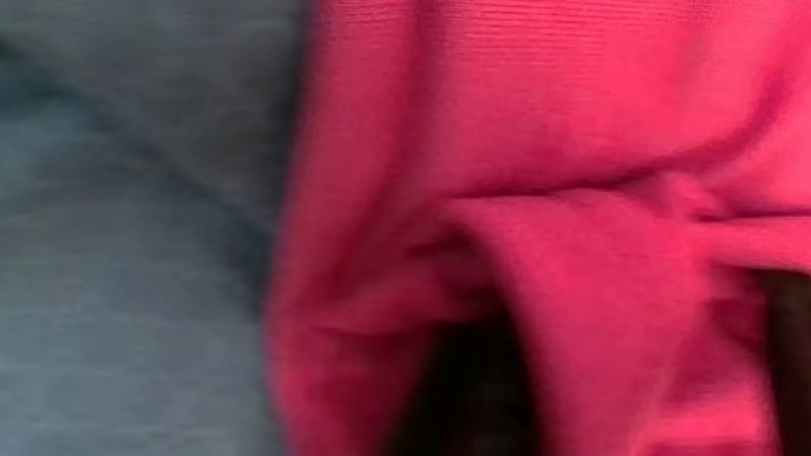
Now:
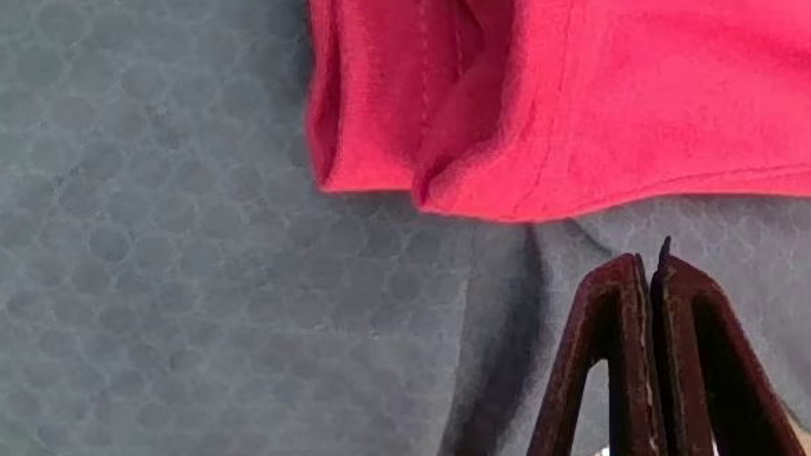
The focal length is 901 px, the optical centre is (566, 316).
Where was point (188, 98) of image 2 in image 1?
out of view
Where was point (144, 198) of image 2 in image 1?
out of view
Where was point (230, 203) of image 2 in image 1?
out of view
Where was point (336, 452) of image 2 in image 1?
out of view
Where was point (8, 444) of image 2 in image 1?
out of view
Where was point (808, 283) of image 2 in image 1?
out of view
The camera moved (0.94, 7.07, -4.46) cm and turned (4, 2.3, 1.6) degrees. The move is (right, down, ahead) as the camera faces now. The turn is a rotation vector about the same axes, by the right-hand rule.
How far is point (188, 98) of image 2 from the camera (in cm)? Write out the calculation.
In image 1: out of view, so can't triangulate
Depth ≈ 15.2 cm
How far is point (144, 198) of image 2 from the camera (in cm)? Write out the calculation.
In image 1: out of view, so can't triangulate
Depth ≈ 15.6 cm
